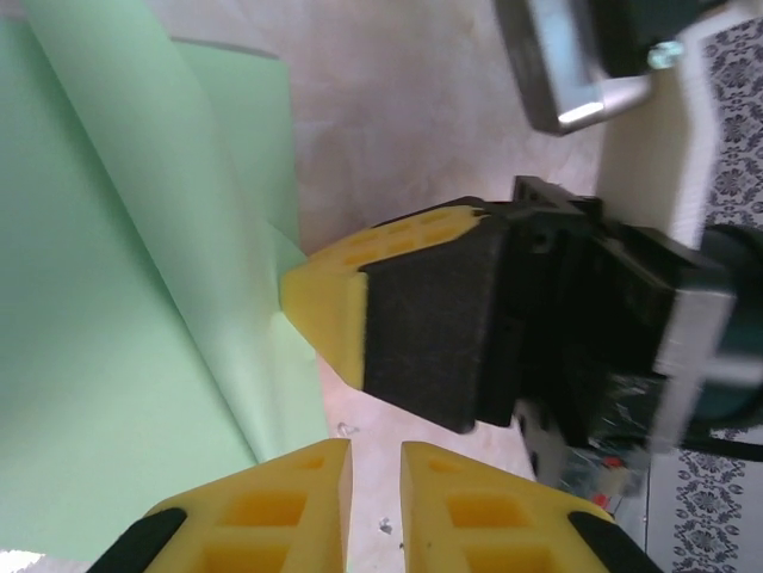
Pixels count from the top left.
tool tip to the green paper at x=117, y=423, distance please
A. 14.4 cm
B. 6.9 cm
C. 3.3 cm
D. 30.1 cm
B.
